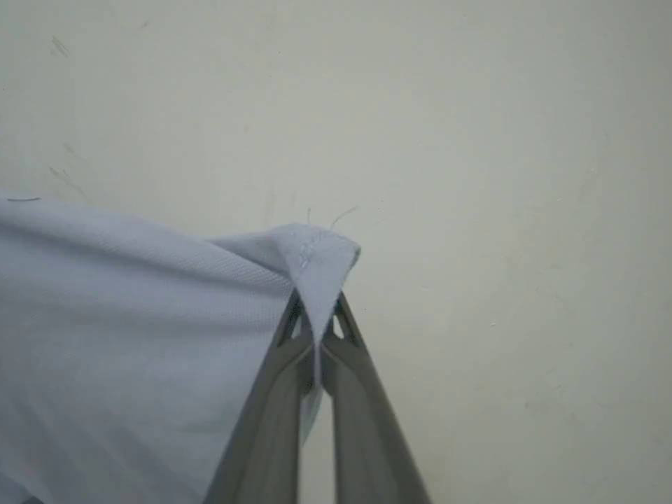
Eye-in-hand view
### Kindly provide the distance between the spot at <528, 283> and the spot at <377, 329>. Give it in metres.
0.126 metres

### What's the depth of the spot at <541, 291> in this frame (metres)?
The depth is 0.283 metres.

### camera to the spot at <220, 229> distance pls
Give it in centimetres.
It's 26.7 centimetres away.

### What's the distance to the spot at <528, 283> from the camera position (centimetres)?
28.2 centimetres from the camera.

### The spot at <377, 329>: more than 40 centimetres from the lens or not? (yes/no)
No

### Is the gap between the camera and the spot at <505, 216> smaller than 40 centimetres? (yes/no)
Yes

